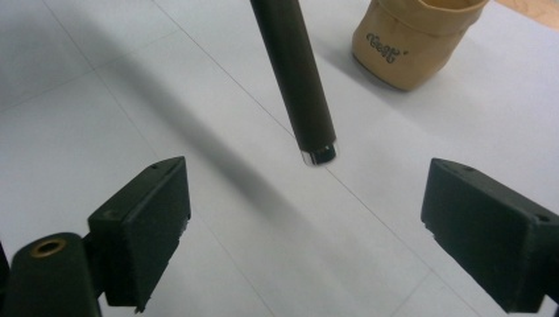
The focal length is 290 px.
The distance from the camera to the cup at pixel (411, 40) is 8.3 inches.
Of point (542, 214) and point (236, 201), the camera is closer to point (542, 214).
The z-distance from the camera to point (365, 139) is 9.0 inches.
